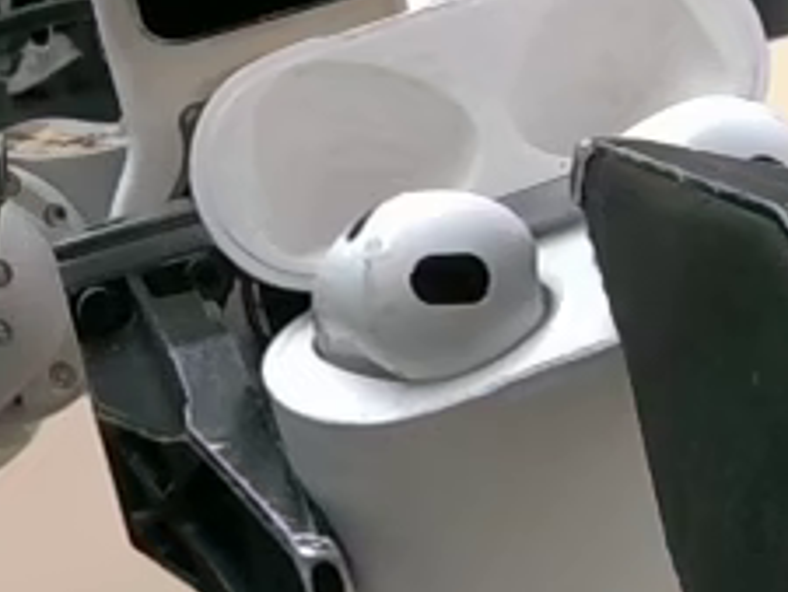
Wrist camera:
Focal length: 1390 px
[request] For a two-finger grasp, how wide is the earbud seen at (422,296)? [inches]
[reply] About 0.8 in.
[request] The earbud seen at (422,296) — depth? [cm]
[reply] It's about 12.6 cm away.
